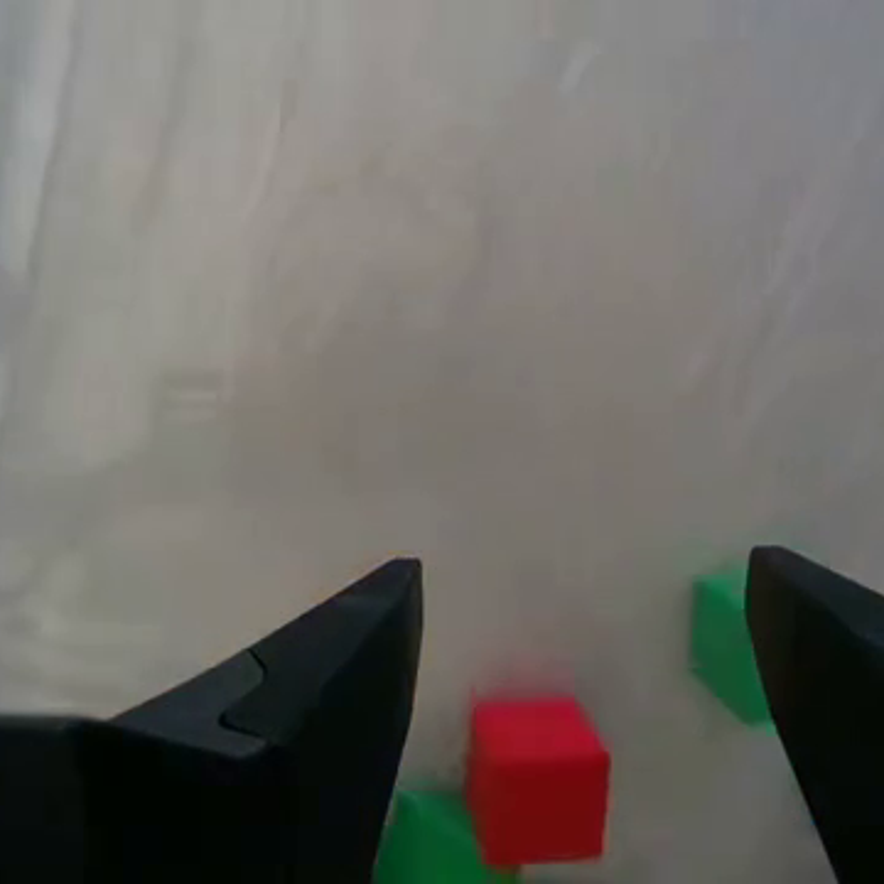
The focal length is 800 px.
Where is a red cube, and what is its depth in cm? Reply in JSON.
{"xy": [538, 752], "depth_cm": 18.9}
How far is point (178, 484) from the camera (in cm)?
18.7
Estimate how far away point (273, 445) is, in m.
0.190
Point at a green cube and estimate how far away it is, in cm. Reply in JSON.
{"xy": [725, 664], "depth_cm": 20.4}
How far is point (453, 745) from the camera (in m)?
0.213
